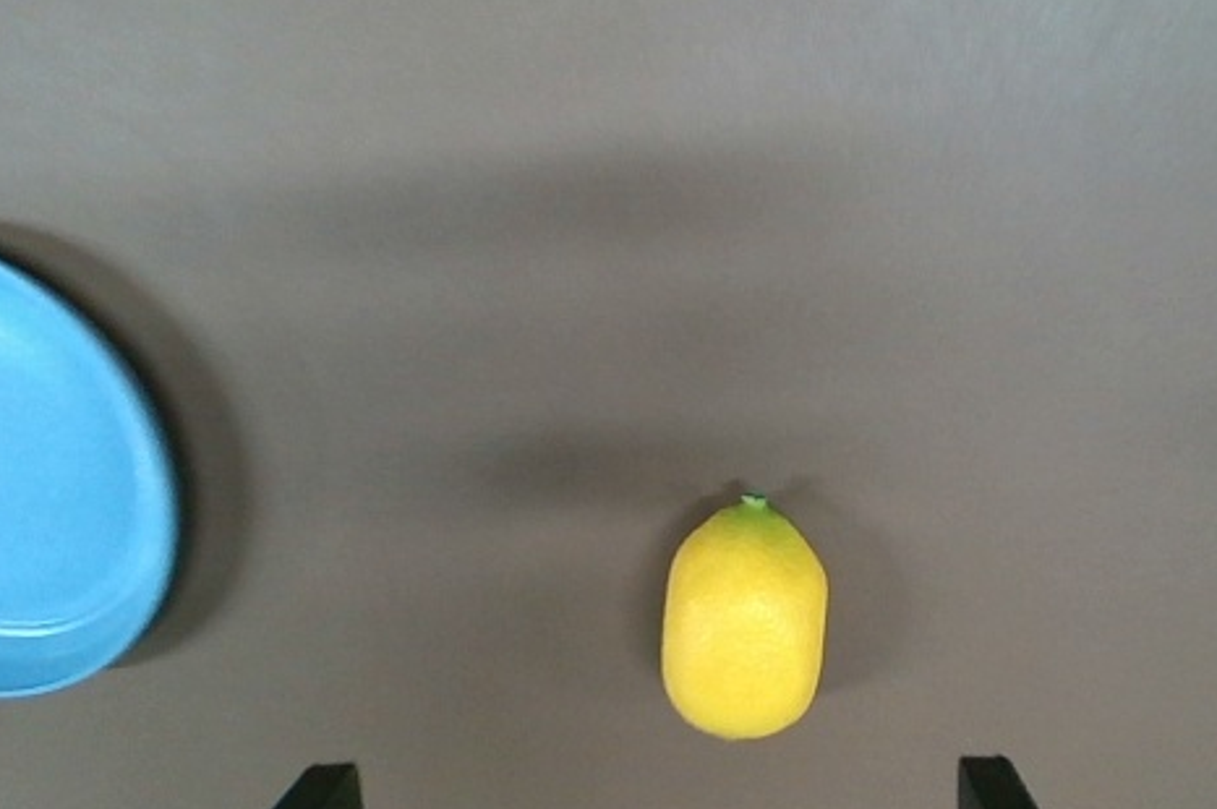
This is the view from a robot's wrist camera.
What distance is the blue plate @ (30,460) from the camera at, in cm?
40.7 cm.
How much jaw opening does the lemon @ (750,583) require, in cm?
5.4 cm.
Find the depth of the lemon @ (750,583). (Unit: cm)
34.0 cm.
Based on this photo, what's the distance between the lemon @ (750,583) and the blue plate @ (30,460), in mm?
302 mm.
